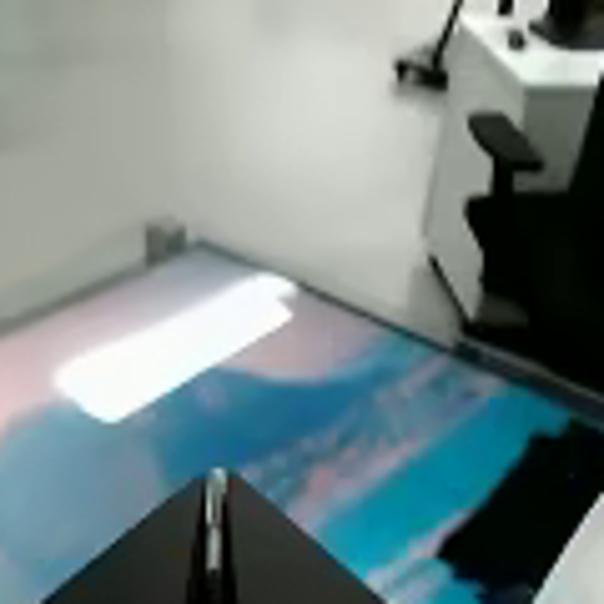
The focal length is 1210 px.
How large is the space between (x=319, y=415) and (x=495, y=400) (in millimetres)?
198

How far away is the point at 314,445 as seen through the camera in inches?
47.17

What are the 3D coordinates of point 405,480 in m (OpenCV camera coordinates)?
(0.098, 0.171, 1.164)

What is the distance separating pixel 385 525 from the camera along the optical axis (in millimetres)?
1102

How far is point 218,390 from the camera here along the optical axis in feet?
4.136

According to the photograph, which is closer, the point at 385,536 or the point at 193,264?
the point at 385,536

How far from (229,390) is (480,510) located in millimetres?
291

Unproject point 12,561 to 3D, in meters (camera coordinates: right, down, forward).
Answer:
(-0.246, 0.221, 1.009)

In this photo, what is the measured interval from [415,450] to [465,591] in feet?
0.657

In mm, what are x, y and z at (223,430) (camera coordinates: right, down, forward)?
(-78, 128, 1203)

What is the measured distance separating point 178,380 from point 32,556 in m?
0.304

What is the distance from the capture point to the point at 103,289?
142.3cm

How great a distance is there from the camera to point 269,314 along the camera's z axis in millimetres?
1407

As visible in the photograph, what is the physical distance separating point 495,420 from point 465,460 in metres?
0.086

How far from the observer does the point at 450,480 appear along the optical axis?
3.846 ft

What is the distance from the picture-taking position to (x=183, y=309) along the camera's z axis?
139.8 centimetres

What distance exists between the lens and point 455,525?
3.654 feet

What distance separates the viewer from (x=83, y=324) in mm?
1350

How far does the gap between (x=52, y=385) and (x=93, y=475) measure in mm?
159

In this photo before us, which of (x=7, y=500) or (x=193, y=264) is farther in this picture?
(x=193, y=264)

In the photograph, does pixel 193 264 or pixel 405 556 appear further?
pixel 193 264
